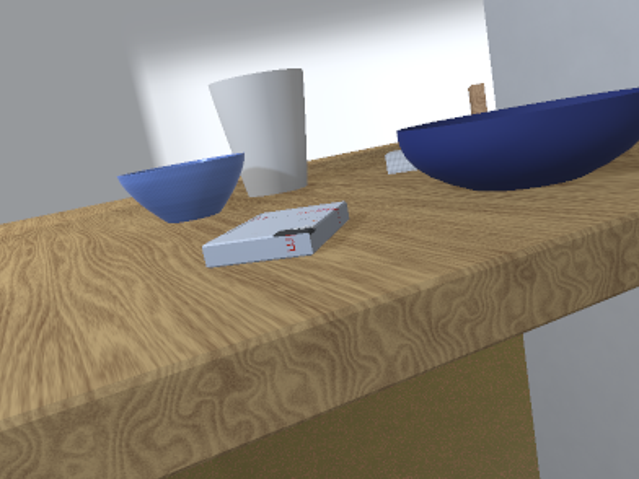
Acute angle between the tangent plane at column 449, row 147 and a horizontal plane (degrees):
74
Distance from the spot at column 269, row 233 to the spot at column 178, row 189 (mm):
191
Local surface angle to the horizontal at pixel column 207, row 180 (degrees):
61
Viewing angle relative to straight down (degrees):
79
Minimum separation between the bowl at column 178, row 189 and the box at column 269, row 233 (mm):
111
